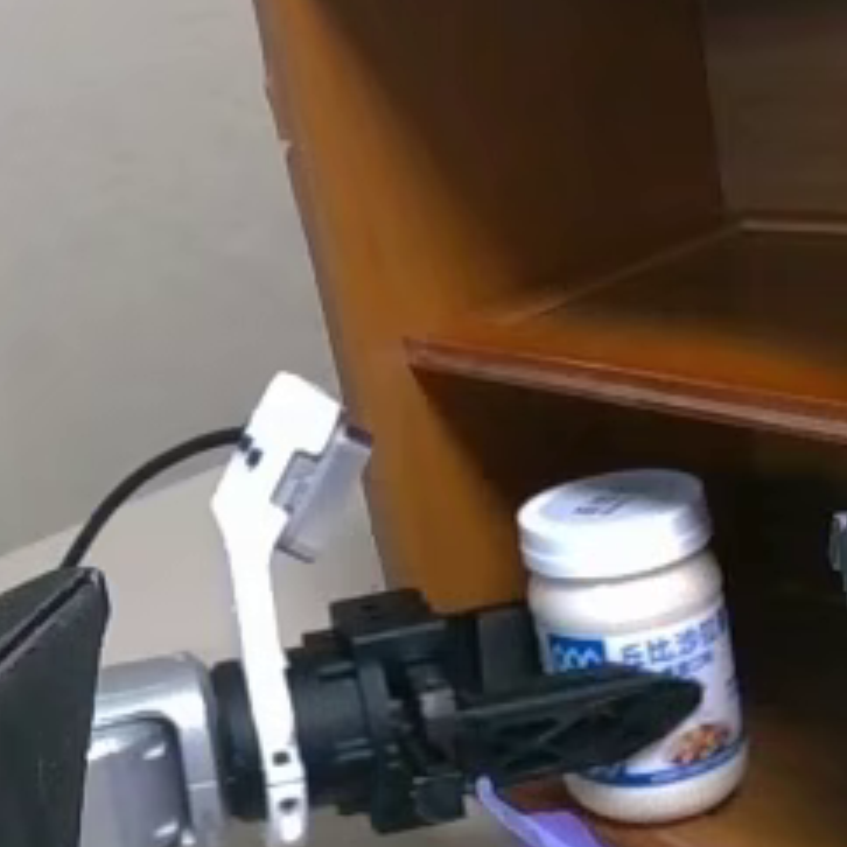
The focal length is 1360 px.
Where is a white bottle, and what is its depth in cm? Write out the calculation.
Pixel: (621, 565)
Edge pixels: (548, 664), (726, 630)
Span in pixels = √((726 − 548)² + (664 − 630)²) = 181 px
Real span ≈ 5.3 cm
Depth = focal length × real span / span in pixels = 1360 × 5.3 / 181 = 39.8 cm
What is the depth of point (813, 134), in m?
0.488
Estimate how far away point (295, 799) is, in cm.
37.5
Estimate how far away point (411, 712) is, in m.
0.379
